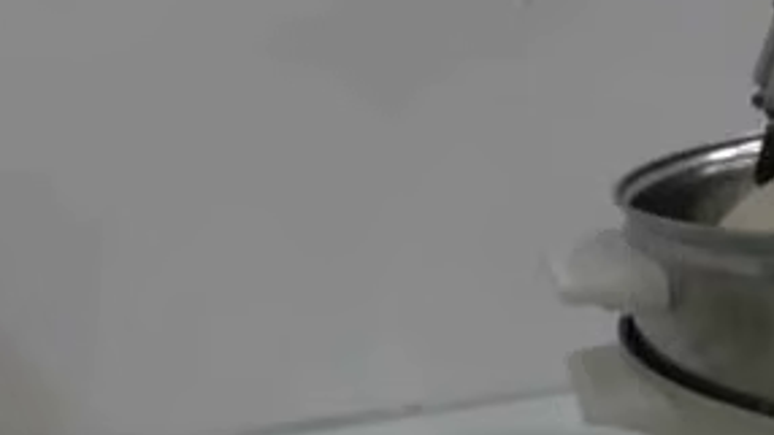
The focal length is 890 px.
To grasp the white handle at (607,274), the gripper must open about 0.049m.
